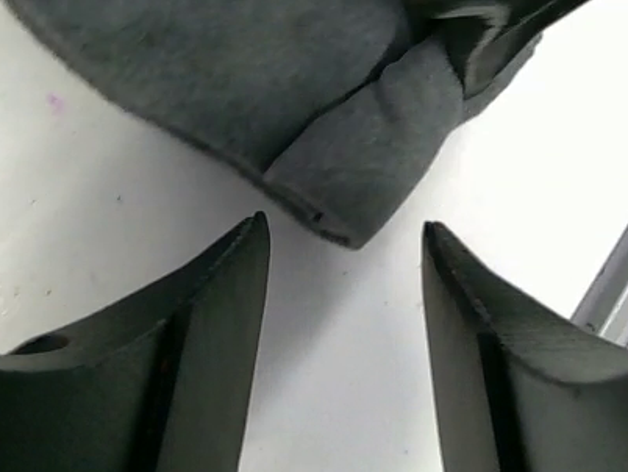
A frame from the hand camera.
Input: Would you say the dark grey sock is less than 4 centimeters from the gripper's fingertips?
Output: no
